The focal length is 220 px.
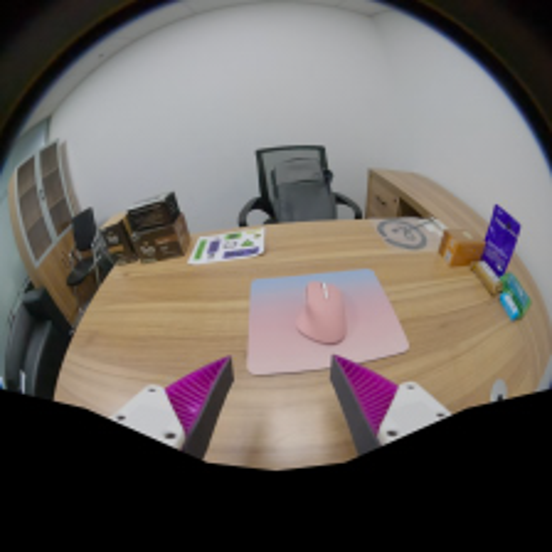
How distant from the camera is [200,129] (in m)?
1.305

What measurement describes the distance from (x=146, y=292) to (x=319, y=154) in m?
1.201

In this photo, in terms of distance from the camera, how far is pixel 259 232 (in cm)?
60.1

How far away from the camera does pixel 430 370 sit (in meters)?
0.247

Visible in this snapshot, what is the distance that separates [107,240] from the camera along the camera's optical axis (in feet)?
1.651

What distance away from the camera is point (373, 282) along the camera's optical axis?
0.413m

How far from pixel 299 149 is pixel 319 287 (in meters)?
1.124

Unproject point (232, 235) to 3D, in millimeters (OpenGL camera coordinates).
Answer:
(-126, 116, -611)

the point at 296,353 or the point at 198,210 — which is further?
the point at 198,210

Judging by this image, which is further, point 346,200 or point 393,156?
point 393,156

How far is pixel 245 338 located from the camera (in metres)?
0.344

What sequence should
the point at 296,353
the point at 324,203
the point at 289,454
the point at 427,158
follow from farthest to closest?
the point at 427,158 → the point at 324,203 → the point at 296,353 → the point at 289,454

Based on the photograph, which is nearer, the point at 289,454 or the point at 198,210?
the point at 289,454

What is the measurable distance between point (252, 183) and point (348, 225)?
1.247 metres

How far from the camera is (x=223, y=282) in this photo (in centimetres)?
45.9

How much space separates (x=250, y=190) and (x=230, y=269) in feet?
4.461

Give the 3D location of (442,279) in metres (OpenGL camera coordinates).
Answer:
(0.389, -0.010, -0.393)

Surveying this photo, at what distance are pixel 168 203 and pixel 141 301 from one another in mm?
253

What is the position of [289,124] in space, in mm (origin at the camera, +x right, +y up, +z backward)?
(98, 1131, -1324)

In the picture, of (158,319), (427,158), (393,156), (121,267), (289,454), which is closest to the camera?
(289,454)

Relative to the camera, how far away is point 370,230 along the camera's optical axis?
0.577m

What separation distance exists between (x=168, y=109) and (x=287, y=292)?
176.4cm

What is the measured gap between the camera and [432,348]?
0.276m
